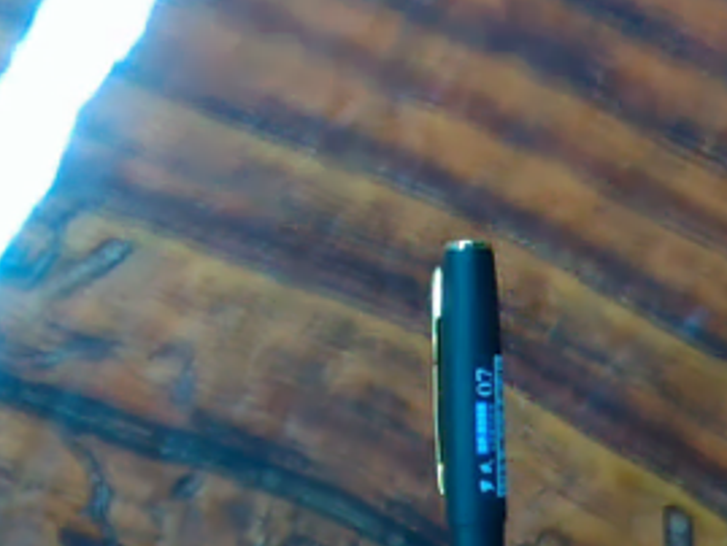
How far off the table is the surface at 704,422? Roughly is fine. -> Its height is 0 centimetres.
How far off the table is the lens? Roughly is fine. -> The camera is at 35 centimetres.
